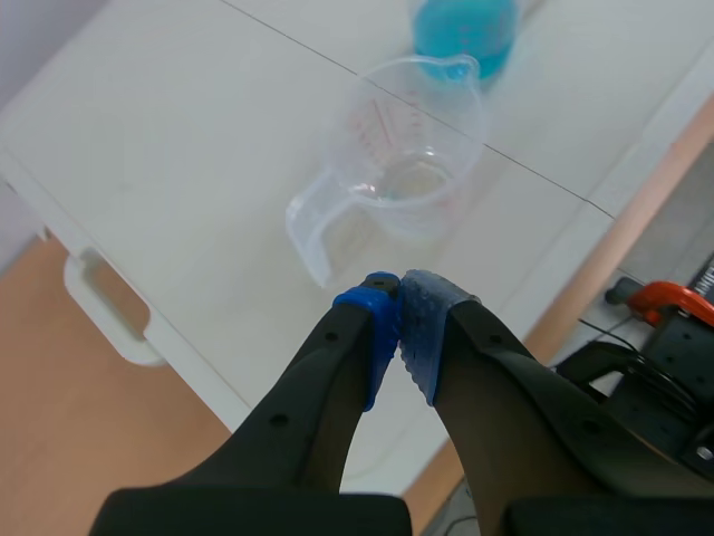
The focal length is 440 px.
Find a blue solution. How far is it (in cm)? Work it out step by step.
Location: (465, 34)
Opposite edges: (414, 42), (512, 42)
Apparent size = 512 - 414 = 98 px
Real size: about 7.0 cm
Distance from the camera = focal length * real size / apparent size = 440 * 7.0 / 98 = 31.4 cm
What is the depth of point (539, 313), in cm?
28.2
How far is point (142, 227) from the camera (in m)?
0.374
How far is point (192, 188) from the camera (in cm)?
37.4
